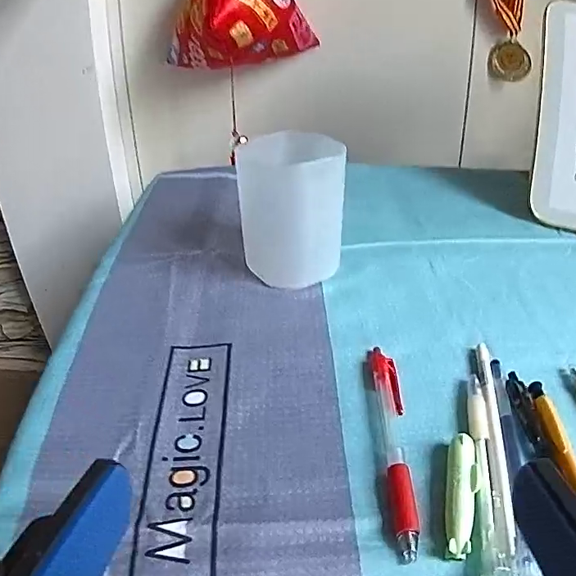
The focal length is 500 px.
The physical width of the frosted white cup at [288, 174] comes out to 7.0 centimetres.
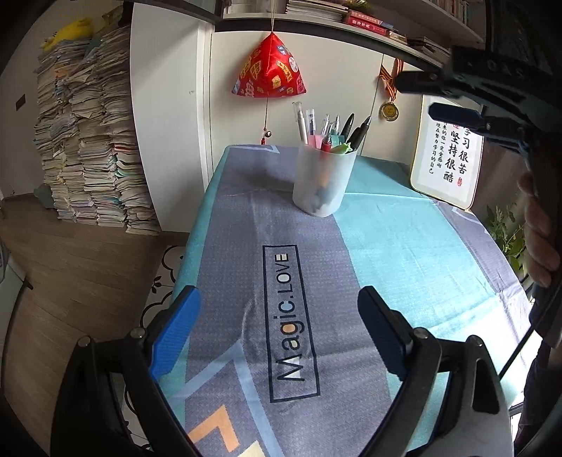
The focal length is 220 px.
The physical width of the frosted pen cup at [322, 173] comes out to 6.9 centimetres.
